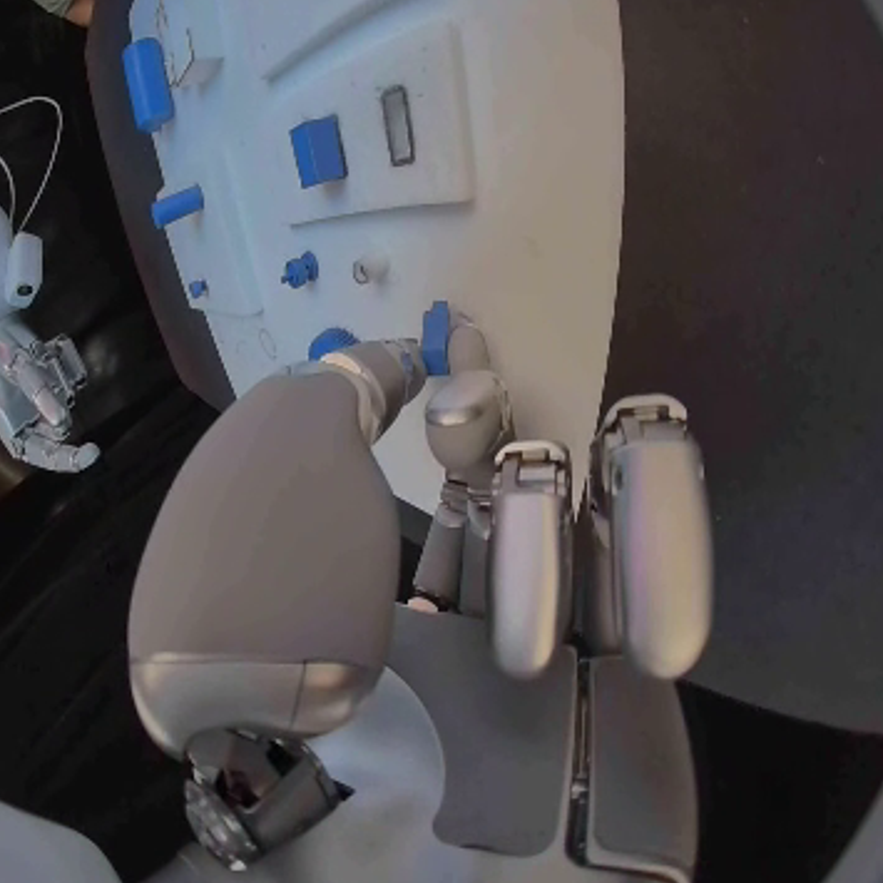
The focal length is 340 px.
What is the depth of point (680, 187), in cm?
7.4
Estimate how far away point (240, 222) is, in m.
0.21
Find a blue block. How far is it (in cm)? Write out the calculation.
Position in the image: (317, 145)
Edges: (311, 120), (325, 180)
Size in pixels = √((325 − 311)² + (180 − 120)²) = 62 px
Real size ≈ 2.2 cm
Distance from the camera = focal length × real size ÷ size in pixels = 340 × 2.2 ÷ 62 = 12.1 cm
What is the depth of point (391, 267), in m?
0.15
